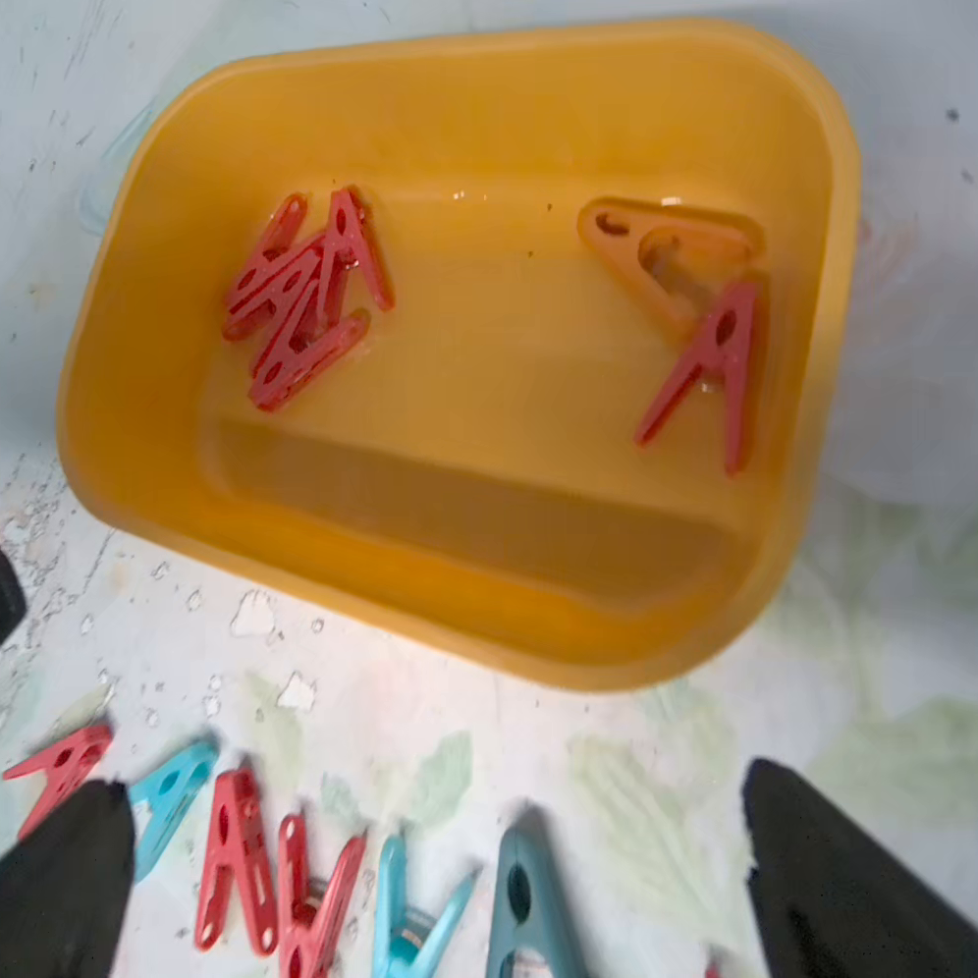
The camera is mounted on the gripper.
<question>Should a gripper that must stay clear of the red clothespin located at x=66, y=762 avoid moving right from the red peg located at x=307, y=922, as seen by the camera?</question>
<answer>No</answer>
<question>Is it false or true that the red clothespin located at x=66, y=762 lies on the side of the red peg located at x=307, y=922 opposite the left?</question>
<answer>False</answer>
